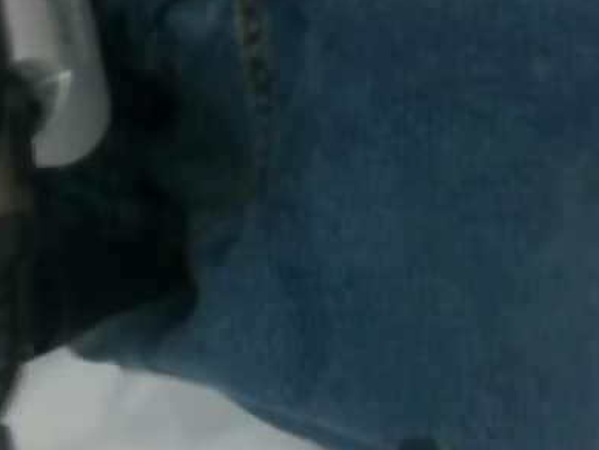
Let me check the distance from the point at column 153, row 142 to the point at column 593, row 71. Use inches. Format: JSON
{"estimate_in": 4.5}

So how far away from us is the point at column 197, row 443 in this picture in inches? Format: JSON
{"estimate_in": 10.9}

Depth order question: does the point at column 587, row 2 come after the point at column 153, row 142 going away from the camera? Format: JSON
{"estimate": false}

How far away does the point at column 257, row 421 sit from the point where this was shot in inches? Format: JSON
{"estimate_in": 10.5}

Please tell me whether the point at column 185, row 147 or the point at column 119, row 370 is farther from the camera. Format: JSON
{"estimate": "point at column 119, row 370"}

